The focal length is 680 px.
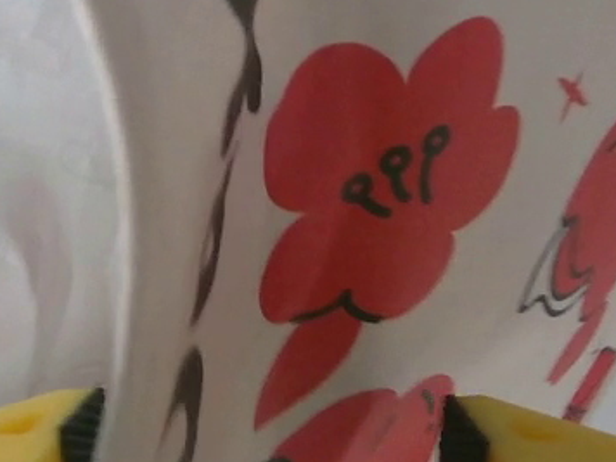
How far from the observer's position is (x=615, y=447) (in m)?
0.079

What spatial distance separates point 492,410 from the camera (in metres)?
0.088

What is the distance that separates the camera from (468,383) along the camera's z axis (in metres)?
0.113

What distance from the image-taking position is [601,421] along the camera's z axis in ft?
0.859

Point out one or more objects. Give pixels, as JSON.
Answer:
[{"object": "flowered bag wall", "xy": [390, 184]}]
